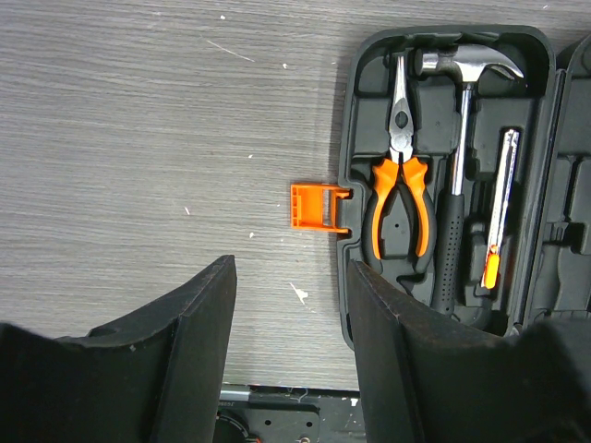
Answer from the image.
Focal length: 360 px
[request] When shrinking the frame from the right edge only, which survives the crop longest, the orange latch at [308, 216] or the orange-handled pliers at [401, 128]?
A: the orange-handled pliers
B: the orange latch
[reply] B
[request] Were the orange latch at [308, 216] and the orange-handled pliers at [401, 128] swapped, would the camera then see the orange-handled pliers at [401, 128] to the right or left of the orange latch at [308, 216]?
A: left
B: right
[reply] A
[request] If an object at the centre and the tool case at [545, 268] were listed from right to left, would the tool case at [545, 268] be listed after or before the centre object?
A: before
B: after
[reply] A
[request] When a scanner sweeps this picture from top to bottom, does it reach the hammer at [464, 62] later than the orange latch at [308, 216]?
A: yes
B: no
[reply] B
